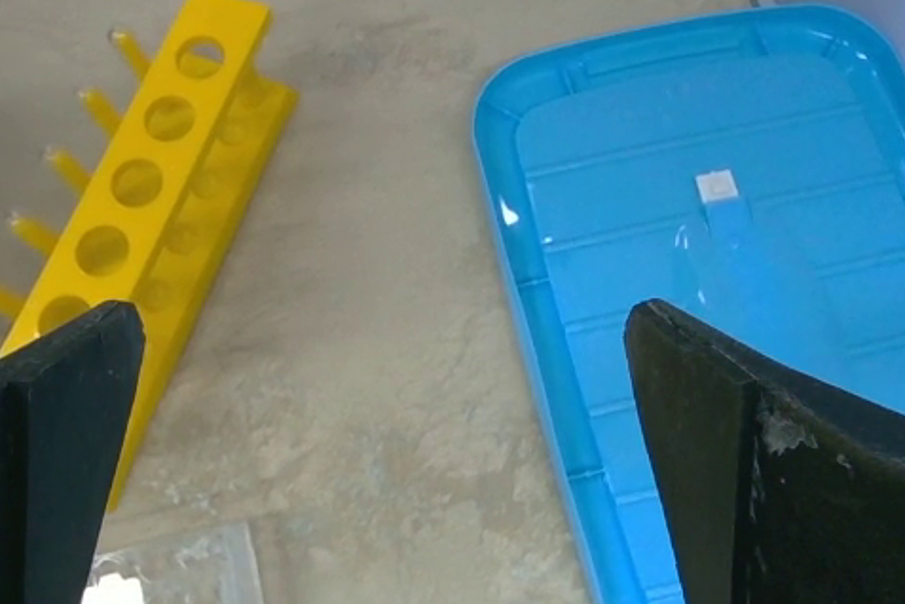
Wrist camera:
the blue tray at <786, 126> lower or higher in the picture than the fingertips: higher
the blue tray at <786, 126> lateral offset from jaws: right: 21.5 centimeters
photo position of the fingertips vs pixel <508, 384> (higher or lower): higher
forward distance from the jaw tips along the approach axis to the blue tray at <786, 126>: 23.7 centimeters
